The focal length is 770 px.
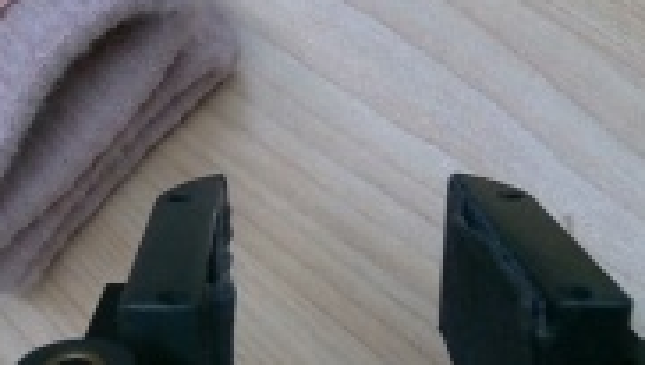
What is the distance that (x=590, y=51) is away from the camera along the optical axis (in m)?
0.180

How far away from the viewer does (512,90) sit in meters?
0.177

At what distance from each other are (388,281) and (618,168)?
0.056m

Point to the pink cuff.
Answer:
[33,132]

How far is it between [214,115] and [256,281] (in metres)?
0.040

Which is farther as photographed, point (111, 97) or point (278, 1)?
point (278, 1)

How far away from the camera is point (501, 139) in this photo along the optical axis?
0.570ft

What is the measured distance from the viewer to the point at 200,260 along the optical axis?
0.260 feet

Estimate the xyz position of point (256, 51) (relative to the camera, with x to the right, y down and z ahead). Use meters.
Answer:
(-0.016, -0.031, 0.182)

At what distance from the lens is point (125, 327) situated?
0.071m

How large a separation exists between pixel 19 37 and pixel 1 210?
0.034 m

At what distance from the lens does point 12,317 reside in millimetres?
163

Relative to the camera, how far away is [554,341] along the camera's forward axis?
7.2 cm

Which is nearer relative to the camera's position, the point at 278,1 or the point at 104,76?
the point at 104,76

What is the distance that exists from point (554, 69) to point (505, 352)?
0.370 ft

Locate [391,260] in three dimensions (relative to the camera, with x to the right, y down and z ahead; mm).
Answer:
(14, 17, 165)

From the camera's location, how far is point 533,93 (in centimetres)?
17.7
